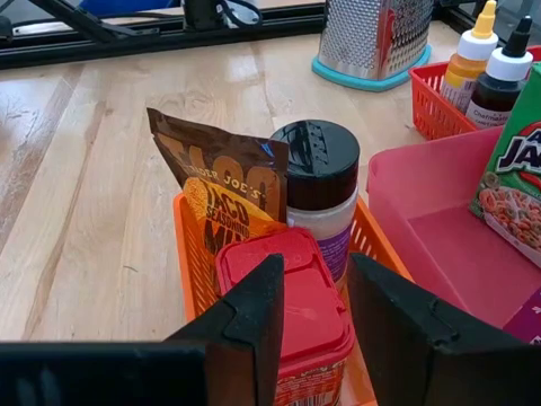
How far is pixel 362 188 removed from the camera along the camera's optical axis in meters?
0.312

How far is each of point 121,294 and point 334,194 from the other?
0.171 meters

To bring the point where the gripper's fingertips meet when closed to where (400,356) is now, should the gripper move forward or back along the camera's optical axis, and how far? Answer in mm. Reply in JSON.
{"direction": "back", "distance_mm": 39}

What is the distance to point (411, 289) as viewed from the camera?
0.260ft

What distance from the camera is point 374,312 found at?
8.2 cm

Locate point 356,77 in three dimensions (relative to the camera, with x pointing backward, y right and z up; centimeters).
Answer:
(-42.4, 10.1, 14.7)

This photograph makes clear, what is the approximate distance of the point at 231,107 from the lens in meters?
0.415

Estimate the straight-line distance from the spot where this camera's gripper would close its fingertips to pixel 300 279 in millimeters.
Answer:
50

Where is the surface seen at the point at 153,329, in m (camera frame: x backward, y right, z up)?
(-0.233, -0.074, -0.081)

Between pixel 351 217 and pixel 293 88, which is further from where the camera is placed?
pixel 293 88

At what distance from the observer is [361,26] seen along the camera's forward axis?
393 mm

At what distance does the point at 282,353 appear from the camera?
5.30 inches

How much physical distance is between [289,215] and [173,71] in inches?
15.06

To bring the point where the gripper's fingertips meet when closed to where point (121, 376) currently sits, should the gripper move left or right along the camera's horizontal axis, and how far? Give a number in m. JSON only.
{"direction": "left", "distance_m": 0.028}

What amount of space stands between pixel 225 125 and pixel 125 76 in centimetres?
19.1

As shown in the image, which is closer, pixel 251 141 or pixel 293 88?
pixel 251 141

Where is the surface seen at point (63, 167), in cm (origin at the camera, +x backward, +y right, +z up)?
(-35.7, -20.0, 3.4)

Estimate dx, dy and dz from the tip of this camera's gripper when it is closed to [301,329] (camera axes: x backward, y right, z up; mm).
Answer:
(-32, -1, -30)

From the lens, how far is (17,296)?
25.7cm

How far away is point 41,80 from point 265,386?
55.4 cm

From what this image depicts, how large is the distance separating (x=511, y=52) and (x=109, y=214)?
33.3cm

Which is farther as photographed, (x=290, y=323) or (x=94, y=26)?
(x=94, y=26)

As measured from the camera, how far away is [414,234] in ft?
0.648

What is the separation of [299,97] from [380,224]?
0.778 ft

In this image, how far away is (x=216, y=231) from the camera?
0.214 meters

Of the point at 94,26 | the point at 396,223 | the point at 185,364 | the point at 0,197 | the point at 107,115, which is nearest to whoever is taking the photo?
the point at 185,364

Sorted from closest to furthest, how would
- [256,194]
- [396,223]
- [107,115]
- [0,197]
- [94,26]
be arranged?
[256,194] < [396,223] < [0,197] < [107,115] < [94,26]
